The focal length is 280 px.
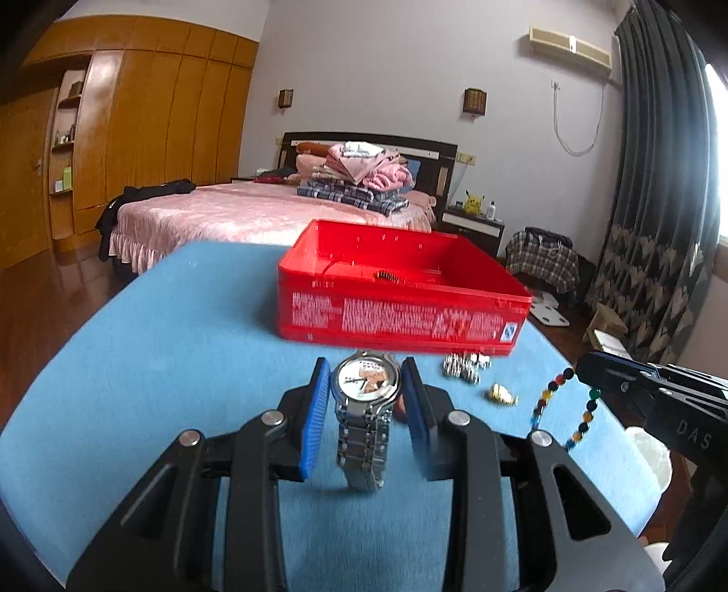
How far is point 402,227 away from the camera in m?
1.68

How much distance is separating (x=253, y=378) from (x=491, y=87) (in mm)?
2734

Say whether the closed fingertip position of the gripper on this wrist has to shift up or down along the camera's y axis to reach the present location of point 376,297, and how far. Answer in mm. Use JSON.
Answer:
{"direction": "up", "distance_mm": 36}

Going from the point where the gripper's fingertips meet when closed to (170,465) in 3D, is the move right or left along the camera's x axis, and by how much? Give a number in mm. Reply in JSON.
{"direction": "left", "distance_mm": 50}

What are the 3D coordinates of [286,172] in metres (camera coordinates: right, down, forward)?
(-0.763, -1.214, 2.428)

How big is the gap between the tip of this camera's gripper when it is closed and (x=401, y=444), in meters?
0.07

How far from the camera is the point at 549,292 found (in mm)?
1929

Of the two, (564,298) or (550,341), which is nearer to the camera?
(550,341)

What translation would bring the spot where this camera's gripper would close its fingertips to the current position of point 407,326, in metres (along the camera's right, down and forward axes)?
(0.036, -0.011, 0.110)

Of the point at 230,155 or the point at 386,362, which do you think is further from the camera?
the point at 230,155

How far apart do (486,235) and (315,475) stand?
2.06 m

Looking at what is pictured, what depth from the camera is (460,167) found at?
215.9 cm

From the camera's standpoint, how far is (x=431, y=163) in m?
2.20

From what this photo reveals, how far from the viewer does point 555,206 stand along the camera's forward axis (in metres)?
1.89

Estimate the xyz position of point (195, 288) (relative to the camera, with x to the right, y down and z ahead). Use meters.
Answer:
(-0.213, -0.013, 0.304)

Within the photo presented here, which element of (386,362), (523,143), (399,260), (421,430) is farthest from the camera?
(523,143)

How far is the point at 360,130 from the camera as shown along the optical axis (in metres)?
2.42

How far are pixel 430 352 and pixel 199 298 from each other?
0.854 feet

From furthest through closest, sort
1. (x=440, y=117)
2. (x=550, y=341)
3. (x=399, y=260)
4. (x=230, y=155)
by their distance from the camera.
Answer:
(x=230, y=155)
(x=440, y=117)
(x=550, y=341)
(x=399, y=260)

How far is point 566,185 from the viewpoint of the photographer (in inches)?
70.09

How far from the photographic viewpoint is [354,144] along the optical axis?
1362 millimetres

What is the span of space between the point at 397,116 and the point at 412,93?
0.925ft

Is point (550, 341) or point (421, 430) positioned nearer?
point (421, 430)

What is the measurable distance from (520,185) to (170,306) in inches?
98.44

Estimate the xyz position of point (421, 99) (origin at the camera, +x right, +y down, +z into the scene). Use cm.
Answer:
(50.9, -183.2, 206.2)

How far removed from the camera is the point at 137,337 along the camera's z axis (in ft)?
0.66

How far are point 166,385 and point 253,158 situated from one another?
3.72 meters
